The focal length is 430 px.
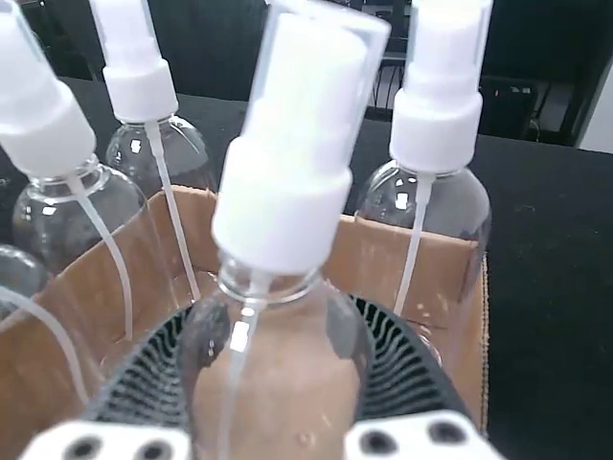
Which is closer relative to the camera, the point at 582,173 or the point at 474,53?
the point at 474,53

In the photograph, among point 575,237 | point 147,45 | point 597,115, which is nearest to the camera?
point 147,45

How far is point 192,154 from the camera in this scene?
16.1 centimetres

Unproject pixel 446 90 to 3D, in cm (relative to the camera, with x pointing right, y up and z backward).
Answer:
(3.6, 3.3, -10.7)

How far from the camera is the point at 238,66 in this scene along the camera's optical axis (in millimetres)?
838

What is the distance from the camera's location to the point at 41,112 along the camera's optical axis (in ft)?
0.330

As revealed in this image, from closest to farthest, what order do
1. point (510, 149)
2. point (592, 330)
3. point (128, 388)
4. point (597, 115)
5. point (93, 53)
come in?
1. point (128, 388)
2. point (592, 330)
3. point (510, 149)
4. point (93, 53)
5. point (597, 115)

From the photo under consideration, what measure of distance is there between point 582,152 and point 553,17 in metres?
1.239

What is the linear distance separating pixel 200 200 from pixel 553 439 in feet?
0.535

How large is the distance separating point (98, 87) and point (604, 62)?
4.603 feet

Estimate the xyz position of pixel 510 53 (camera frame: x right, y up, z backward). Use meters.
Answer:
(0.658, 0.542, -1.370)

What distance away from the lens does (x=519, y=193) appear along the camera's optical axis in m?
0.277

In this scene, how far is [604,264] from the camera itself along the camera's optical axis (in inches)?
8.98

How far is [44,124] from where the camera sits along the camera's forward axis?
4.02 inches

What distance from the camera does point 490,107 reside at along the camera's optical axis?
1423 mm

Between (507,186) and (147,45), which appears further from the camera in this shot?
(507,186)

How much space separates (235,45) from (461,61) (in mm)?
791

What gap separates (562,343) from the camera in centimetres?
19.2

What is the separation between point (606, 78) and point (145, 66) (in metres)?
1.529

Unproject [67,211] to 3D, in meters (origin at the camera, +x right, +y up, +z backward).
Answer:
(-0.064, 0.004, -0.120)

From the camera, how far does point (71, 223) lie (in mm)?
123

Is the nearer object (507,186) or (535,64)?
(507,186)

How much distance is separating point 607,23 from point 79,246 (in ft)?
5.073
